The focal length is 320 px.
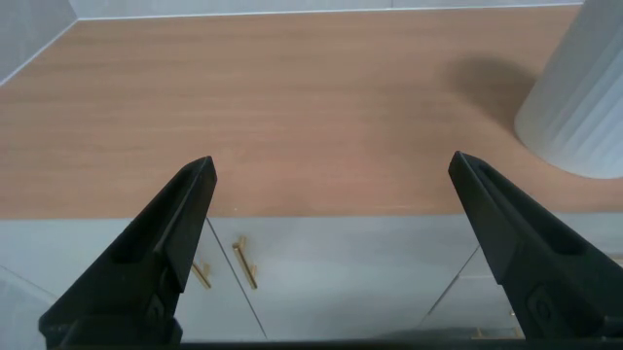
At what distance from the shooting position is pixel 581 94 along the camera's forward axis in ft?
1.18

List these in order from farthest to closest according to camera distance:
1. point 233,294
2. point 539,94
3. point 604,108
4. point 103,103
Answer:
1. point 233,294
2. point 103,103
3. point 539,94
4. point 604,108

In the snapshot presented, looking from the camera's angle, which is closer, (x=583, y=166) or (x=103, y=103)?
(x=583, y=166)

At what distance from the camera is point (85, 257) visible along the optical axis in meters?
0.50

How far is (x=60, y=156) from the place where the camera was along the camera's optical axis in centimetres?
44.7

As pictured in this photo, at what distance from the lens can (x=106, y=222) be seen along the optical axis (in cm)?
38.4

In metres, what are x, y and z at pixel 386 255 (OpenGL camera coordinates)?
(0.124, -0.126, -0.515)

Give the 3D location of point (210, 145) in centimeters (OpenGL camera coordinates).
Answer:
(-14.6, 4.9, -45.2)

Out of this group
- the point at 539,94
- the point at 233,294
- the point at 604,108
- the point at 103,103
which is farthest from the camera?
the point at 233,294

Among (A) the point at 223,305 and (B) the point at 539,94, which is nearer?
(B) the point at 539,94

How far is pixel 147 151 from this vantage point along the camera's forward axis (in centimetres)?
44.8

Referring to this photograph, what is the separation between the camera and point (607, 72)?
0.33 metres

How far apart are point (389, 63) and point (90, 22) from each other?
0.73 metres

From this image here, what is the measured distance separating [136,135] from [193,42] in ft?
0.99

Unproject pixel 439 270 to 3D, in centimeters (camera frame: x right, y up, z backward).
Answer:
(23.7, -17.0, -57.5)

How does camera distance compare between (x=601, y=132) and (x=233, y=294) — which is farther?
(x=233, y=294)

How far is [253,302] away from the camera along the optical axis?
736 mm

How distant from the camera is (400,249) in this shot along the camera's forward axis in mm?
494

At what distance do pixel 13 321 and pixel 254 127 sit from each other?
2.055 ft

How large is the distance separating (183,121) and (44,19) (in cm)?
51.2

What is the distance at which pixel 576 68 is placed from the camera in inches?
14.05

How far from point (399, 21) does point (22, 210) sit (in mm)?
791

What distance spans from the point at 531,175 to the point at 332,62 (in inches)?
15.27
